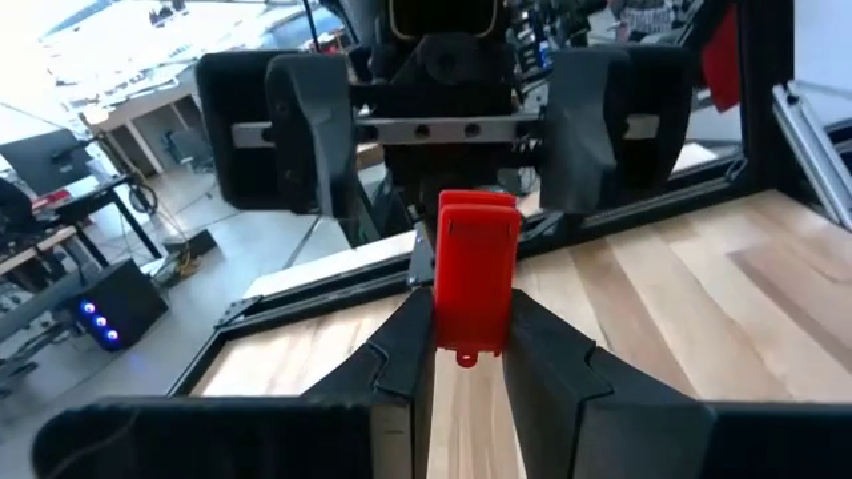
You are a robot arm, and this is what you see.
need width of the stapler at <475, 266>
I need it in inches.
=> 0.6
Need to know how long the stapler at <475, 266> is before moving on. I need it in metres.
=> 0.040
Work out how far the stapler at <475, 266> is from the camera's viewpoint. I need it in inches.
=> 3.6
